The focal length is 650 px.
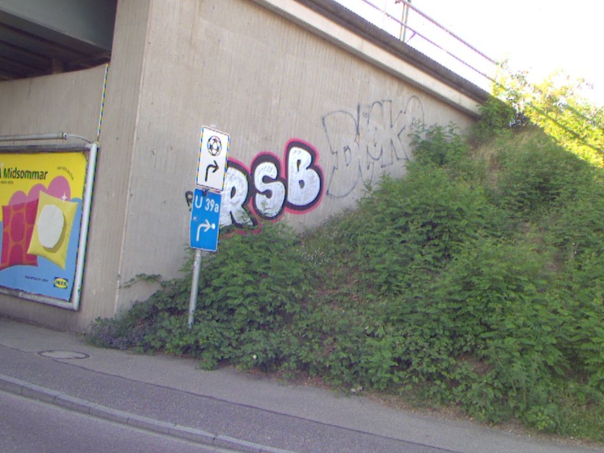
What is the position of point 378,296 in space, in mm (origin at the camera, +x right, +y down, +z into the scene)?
(1220, 1094, 10385)

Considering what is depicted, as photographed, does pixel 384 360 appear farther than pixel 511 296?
No

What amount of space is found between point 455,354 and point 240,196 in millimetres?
5188

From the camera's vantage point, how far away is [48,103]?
1220 centimetres

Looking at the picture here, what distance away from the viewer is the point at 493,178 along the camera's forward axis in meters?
12.5

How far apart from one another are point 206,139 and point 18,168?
4.55 m

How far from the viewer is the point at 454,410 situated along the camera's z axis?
785 cm

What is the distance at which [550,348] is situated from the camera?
8192 millimetres

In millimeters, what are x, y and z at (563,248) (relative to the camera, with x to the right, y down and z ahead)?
(4194, 346, 10459)

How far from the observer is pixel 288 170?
43.0 ft

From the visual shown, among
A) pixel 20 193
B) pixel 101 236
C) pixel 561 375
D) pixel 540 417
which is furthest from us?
pixel 20 193

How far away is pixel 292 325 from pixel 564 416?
13.6 ft

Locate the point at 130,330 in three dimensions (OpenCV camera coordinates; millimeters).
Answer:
(-2732, 1601, 10196)

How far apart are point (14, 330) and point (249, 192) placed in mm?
4766

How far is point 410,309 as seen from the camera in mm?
9349

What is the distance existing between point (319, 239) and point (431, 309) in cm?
408

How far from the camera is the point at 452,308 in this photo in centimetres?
887

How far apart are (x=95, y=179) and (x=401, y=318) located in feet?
18.5

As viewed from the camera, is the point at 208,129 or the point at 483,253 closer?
the point at 483,253

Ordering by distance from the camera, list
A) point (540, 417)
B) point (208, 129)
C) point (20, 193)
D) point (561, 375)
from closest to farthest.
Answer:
point (540, 417)
point (561, 375)
point (208, 129)
point (20, 193)

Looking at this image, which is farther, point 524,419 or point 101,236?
point 101,236

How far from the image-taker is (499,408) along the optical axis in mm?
7822

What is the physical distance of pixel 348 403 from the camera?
7720 millimetres
